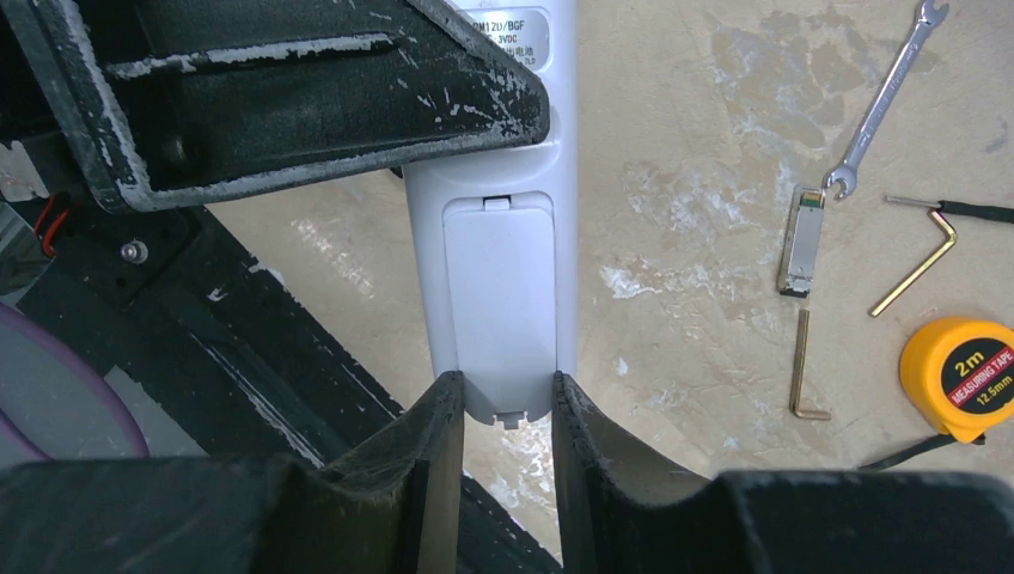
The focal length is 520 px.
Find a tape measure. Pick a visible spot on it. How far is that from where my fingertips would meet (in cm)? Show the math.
Where the fingertips would meet: pixel (509, 386), depth ≈ 14.8 cm
Tape measure: pixel (959, 353), depth ≈ 26.3 cm
Forward = object depth - fingertip depth = 26.3 - 14.8 = 11.5 cm
Right of the fingertips ≈ 22.9 cm
Down from the fingertips ≈ 0.4 cm
Total distance = √(forward² + right² + down²) = √(11.5² + 22.9² + 0.4²) = 25.6 cm
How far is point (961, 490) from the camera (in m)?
0.032
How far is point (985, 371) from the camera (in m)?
0.263
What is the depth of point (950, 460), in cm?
29.0
